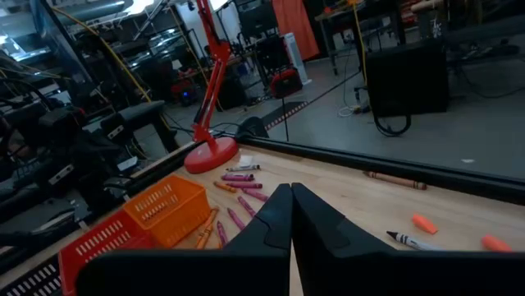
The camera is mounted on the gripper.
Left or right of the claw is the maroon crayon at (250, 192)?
left
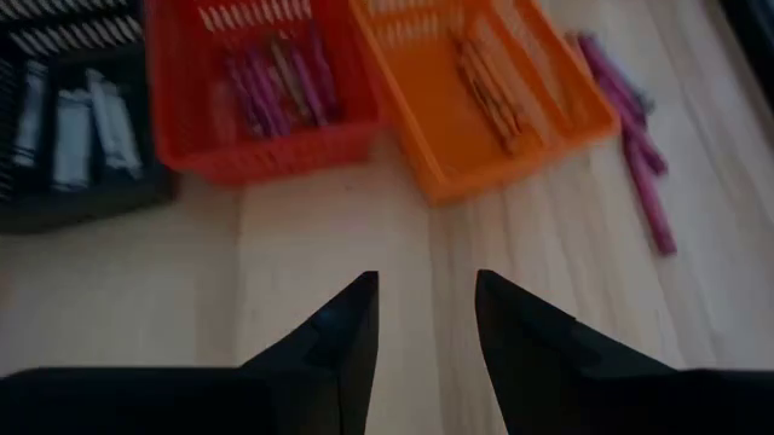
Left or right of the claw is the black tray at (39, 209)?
left
